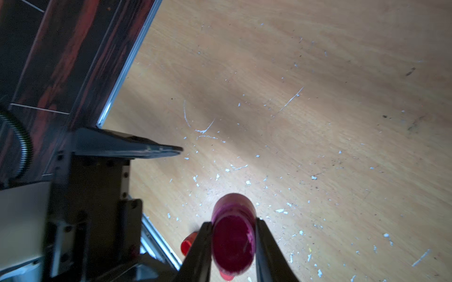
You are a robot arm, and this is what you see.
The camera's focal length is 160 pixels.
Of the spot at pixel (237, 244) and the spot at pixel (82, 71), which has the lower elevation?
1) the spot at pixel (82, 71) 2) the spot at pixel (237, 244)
1
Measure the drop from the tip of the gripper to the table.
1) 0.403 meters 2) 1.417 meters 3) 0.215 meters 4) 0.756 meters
3
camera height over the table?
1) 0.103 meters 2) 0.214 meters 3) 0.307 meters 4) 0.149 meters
3
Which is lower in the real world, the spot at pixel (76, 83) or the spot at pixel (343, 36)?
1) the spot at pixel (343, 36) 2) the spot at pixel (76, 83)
1
